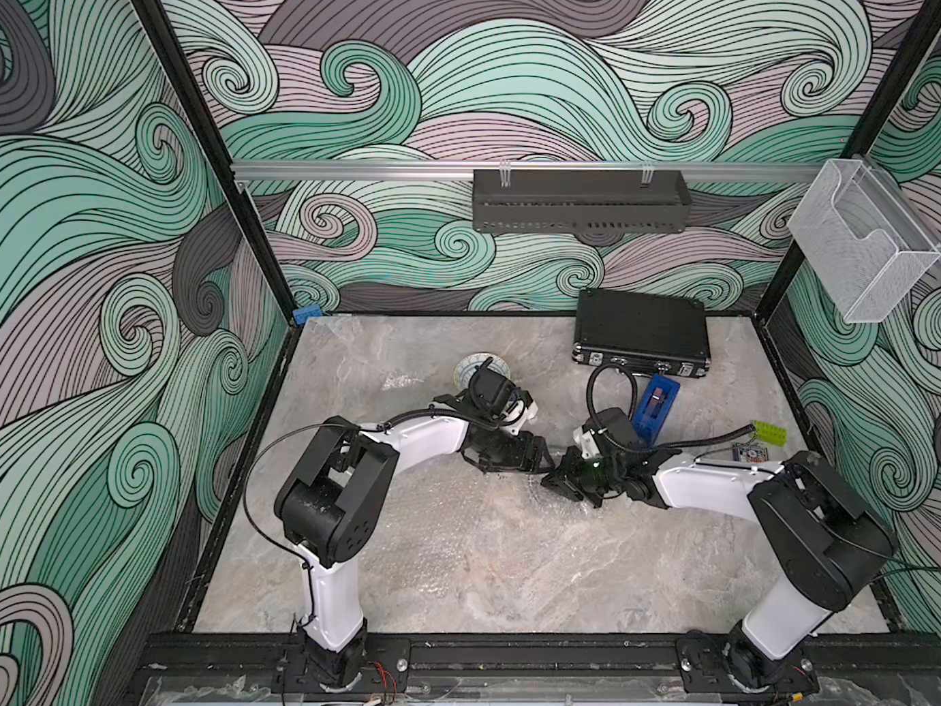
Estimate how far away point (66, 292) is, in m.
0.637
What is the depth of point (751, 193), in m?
1.030
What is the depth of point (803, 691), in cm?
72.1
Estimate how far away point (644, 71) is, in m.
0.849
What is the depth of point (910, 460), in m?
0.833
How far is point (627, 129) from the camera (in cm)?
93.1
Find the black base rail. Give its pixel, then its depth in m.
(920, 653), 0.768 m
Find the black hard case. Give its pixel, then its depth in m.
(608, 324), 1.162 m
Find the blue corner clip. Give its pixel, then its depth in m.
(300, 316), 1.244 m
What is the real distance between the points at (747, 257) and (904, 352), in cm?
40.6
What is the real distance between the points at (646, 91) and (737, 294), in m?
0.590
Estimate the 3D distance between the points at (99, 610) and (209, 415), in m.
0.353
